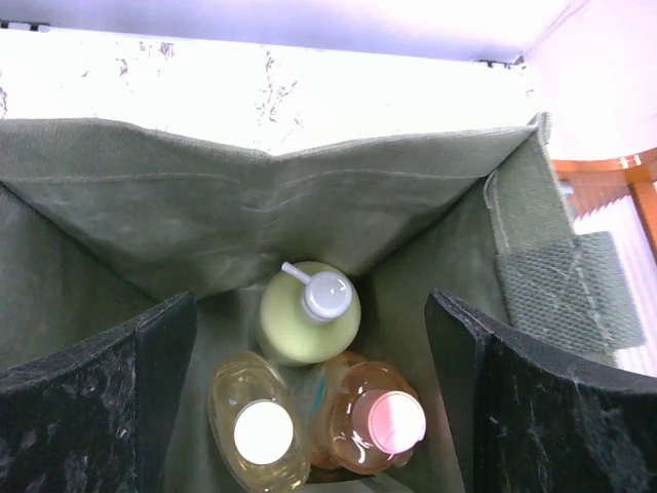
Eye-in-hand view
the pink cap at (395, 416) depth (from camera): 200 millimetres
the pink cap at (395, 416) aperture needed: 29 millimetres
